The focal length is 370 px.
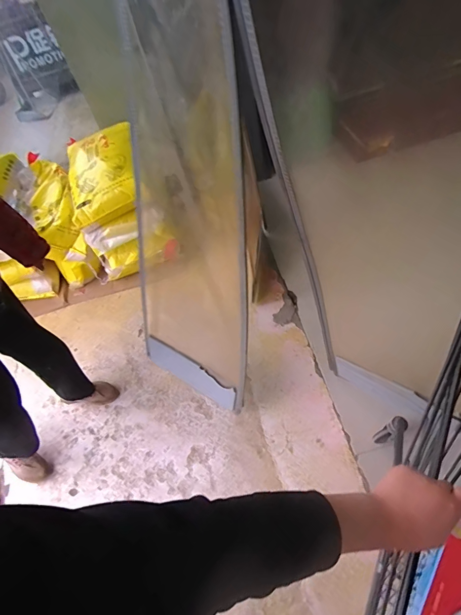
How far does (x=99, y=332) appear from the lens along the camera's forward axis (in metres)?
1.75

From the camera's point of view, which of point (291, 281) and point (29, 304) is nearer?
point (291, 281)

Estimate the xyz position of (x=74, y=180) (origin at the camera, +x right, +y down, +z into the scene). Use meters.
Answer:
(-0.700, -0.572, 1.648)

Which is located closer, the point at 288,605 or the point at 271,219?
the point at 288,605

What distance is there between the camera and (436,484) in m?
0.43

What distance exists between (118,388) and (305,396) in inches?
30.55

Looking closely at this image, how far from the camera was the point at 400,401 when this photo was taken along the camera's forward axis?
1.13m

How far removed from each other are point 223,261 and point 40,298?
1.13 meters

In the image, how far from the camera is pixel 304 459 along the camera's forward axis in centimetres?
124.0

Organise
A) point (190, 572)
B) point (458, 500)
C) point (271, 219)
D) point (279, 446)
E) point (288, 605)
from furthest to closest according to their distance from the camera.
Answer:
point (271, 219)
point (279, 446)
point (288, 605)
point (458, 500)
point (190, 572)

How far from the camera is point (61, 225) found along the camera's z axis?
1.68m

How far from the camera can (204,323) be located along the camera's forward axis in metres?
1.51

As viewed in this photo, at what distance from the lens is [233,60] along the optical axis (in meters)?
0.47

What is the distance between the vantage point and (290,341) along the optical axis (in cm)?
149.0

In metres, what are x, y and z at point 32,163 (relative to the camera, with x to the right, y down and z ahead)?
(-0.992, -0.719, 1.835)

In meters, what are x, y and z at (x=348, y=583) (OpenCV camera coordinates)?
(0.331, 0.777, 1.032)

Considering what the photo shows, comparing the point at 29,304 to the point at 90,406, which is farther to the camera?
the point at 29,304

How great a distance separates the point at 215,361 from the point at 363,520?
1178 millimetres

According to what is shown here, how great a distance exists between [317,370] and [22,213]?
155.1 centimetres

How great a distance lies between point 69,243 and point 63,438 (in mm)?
878

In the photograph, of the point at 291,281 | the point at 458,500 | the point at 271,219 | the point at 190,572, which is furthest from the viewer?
the point at 271,219

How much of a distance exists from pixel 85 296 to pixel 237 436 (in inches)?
43.42

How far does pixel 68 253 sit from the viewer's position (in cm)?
173.6
